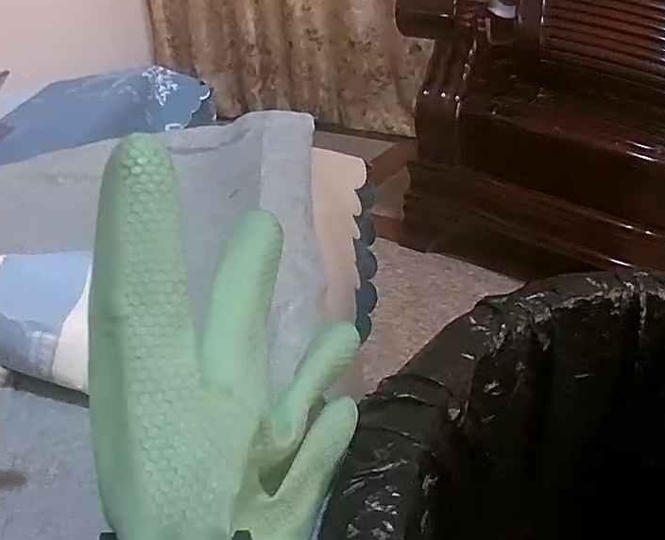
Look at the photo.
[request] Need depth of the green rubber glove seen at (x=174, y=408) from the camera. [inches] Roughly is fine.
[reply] 4 inches
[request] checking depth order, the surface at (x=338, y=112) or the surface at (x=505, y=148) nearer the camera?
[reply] the surface at (x=505, y=148)
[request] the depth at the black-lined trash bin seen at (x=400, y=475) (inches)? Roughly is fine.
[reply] 6 inches
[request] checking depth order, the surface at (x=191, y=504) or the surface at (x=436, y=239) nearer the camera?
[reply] the surface at (x=191, y=504)
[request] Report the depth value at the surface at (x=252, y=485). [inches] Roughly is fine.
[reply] 5 inches
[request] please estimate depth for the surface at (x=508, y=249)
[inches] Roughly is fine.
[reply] 55 inches
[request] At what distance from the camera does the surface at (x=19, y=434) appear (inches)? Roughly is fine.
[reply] 8 inches
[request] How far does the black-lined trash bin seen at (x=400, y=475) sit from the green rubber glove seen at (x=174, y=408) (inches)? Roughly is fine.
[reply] 3 inches
